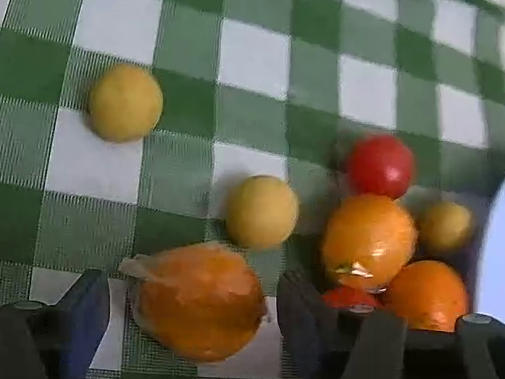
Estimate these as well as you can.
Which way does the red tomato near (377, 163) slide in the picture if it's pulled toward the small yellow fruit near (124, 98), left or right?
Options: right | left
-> left
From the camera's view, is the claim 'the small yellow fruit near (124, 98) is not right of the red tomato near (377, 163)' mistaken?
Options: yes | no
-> no
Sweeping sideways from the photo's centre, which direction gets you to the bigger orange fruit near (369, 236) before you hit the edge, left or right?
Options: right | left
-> right
